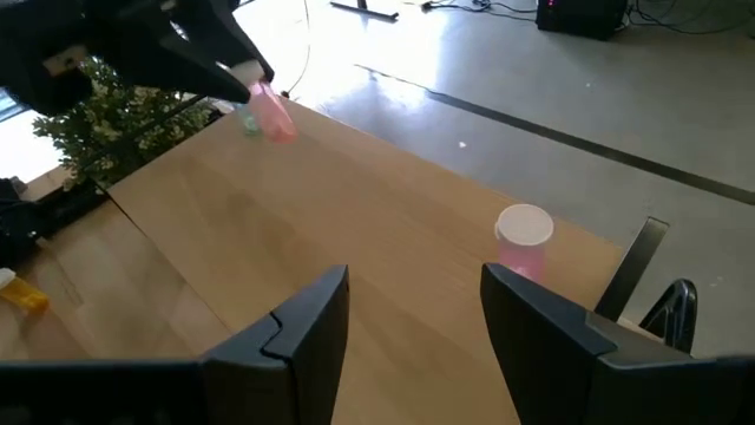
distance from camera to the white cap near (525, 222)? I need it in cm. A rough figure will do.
The camera is 19 centimetres from the white cap near (525, 222).
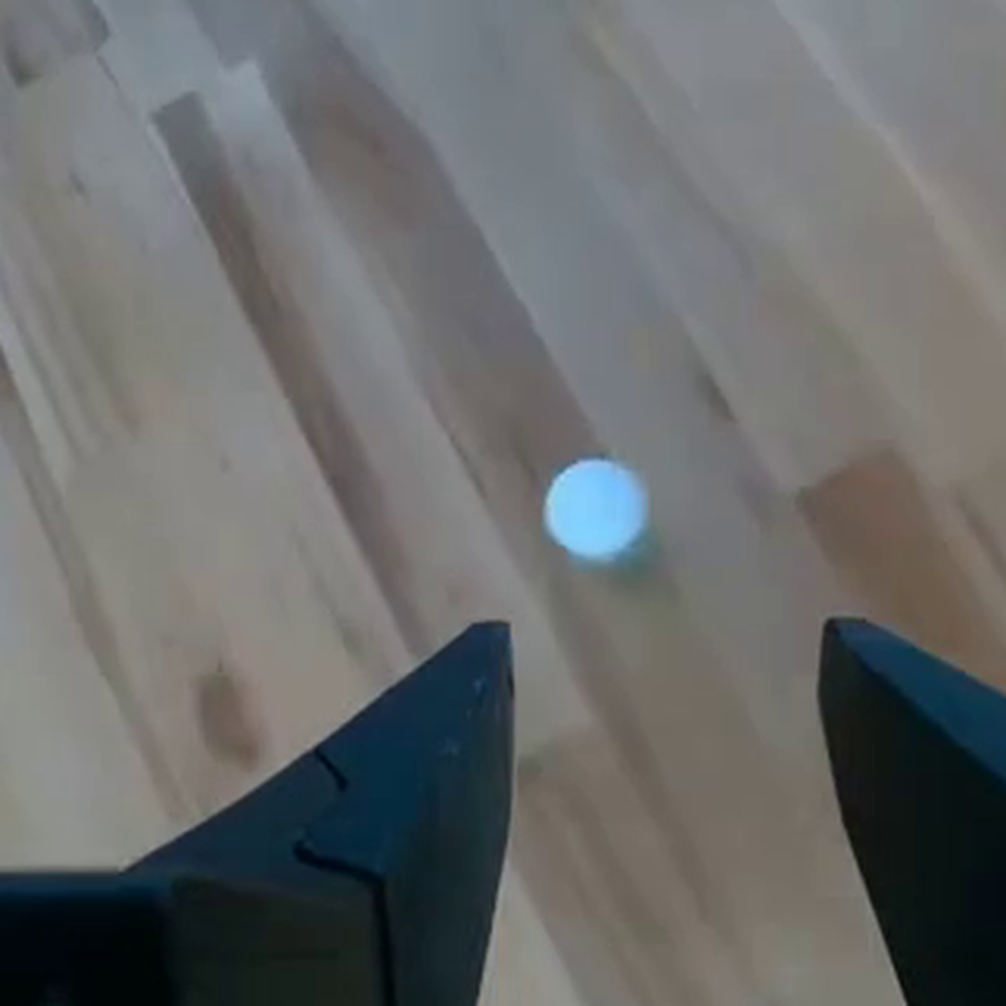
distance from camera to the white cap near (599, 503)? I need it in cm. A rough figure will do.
The camera is 27 centimetres from the white cap near (599, 503).
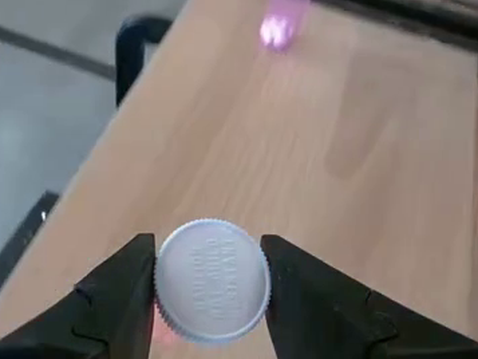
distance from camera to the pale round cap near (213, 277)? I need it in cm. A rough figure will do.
The camera is 9 centimetres from the pale round cap near (213, 277).
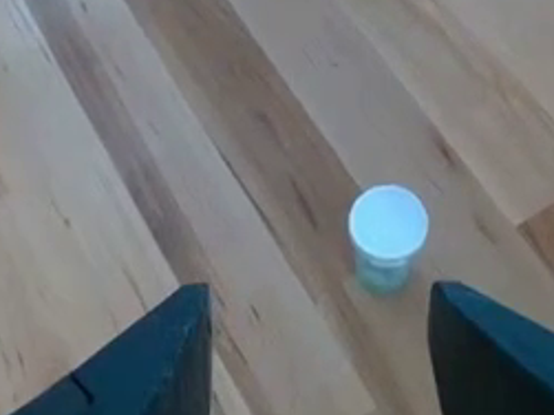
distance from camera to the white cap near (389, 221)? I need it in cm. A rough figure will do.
The camera is 24 centimetres from the white cap near (389, 221).
